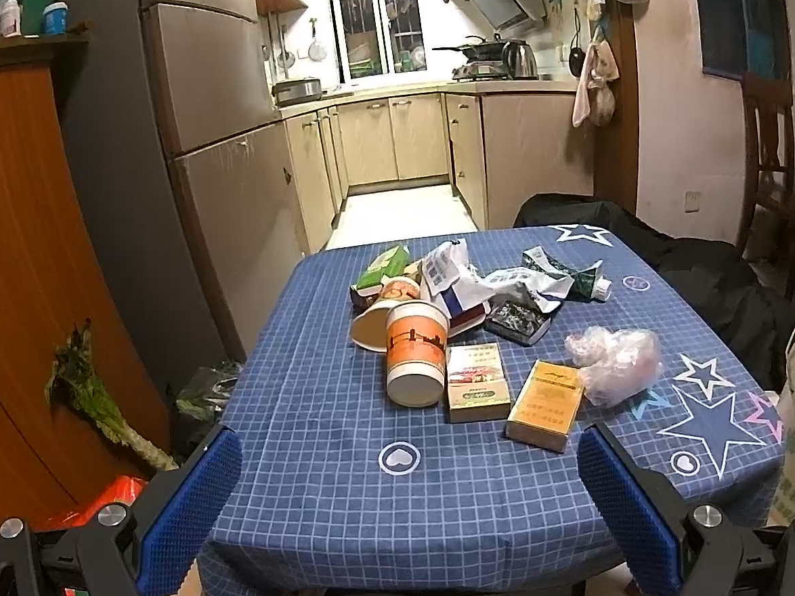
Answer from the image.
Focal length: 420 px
> Hit the yellow box located at (545, 405) sideways toward the nearest side edge of the frame. Which way is that, left or right?
Right.
> Would the yellow box located at (545, 405) be right of centre in a horizontally flipped copy of this image?
No.
